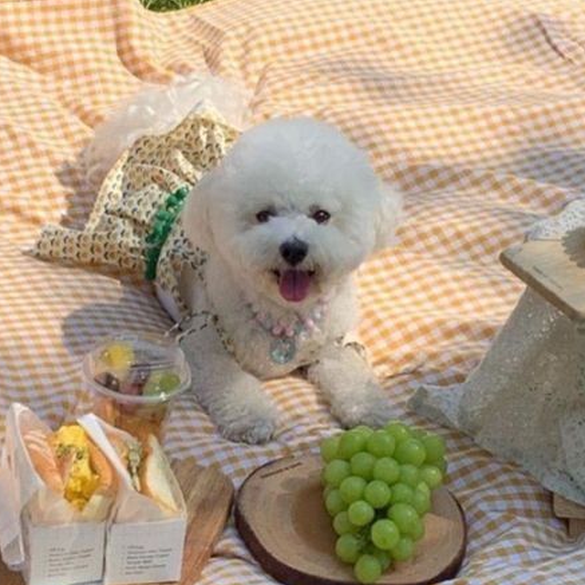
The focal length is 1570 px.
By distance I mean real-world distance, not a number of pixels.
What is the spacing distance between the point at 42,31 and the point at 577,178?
1575mm

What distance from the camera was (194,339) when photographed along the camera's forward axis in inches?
132

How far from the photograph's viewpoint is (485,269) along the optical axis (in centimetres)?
385

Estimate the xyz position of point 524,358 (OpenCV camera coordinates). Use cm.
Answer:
(47, 13, 318)

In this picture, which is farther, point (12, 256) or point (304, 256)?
point (12, 256)

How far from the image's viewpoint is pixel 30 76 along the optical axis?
14.4ft

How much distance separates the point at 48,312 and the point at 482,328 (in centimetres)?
99

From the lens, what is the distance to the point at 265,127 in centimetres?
313

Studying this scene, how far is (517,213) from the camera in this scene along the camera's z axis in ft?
13.3

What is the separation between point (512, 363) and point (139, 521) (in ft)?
3.01

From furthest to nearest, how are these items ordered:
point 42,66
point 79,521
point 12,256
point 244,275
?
point 42,66 > point 12,256 > point 244,275 > point 79,521

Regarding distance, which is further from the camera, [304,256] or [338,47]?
[338,47]

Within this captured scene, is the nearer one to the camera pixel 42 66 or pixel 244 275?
pixel 244 275

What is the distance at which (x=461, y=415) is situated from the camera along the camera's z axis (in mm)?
3283

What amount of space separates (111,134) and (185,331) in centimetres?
80

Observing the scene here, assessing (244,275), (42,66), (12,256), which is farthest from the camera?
(42,66)

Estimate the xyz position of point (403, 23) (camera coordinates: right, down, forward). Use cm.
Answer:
(35, -84, 492)

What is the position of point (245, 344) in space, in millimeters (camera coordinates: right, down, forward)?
(-99, 110, 3321)

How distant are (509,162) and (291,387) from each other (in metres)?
1.22

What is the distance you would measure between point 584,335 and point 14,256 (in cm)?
141

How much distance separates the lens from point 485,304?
3715 mm

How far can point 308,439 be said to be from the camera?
3.26m

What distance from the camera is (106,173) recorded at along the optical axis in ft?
13.1
